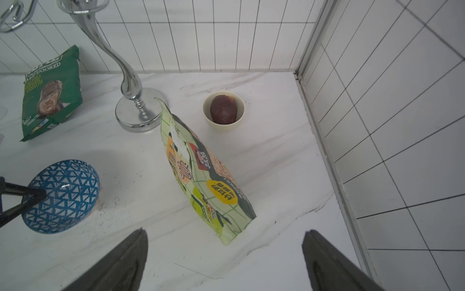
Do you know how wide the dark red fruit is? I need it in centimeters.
6.9
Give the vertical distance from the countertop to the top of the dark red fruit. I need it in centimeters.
8.0
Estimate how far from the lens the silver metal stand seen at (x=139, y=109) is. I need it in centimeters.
46.9
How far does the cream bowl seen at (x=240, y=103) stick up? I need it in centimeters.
6.6
